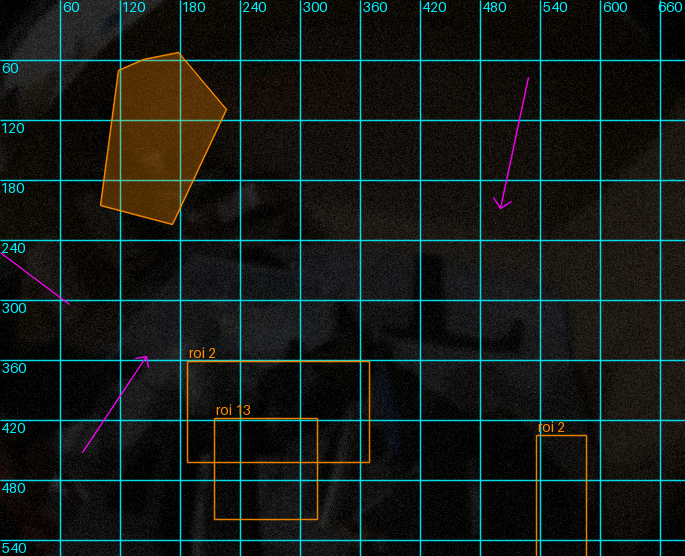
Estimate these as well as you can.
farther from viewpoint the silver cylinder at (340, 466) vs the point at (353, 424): The point at (353, 424).
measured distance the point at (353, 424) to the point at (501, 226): 34 cm.
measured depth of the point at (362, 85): 27 cm.
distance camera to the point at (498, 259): 37 cm.
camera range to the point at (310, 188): 38 cm.
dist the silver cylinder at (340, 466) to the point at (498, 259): 37 cm.
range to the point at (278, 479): 16 cm.
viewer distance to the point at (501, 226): 33 cm.
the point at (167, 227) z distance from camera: 35 cm.
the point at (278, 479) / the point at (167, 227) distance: 37 cm.
